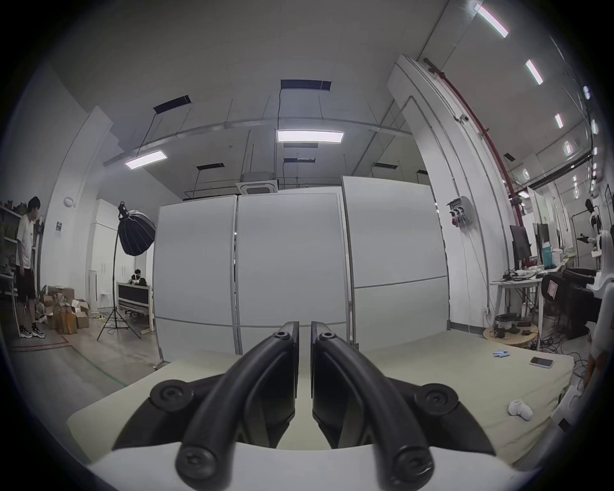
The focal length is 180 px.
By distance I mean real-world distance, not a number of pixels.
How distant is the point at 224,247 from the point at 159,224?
0.9 m.
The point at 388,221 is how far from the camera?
1.7 m.
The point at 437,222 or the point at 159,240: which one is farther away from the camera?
The point at 437,222.
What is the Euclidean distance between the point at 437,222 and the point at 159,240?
3.1 m.
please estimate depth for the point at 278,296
1.5 m.
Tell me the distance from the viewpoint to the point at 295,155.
6.4 m.
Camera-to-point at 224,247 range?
1.5 m.
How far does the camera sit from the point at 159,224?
1.5 m.
